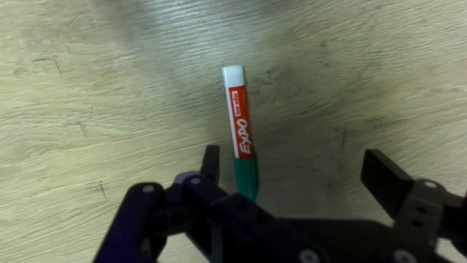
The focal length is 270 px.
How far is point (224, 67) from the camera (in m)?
0.23
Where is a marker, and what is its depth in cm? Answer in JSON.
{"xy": [245, 167], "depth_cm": 24.3}
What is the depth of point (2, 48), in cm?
22.5
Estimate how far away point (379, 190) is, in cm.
14.0
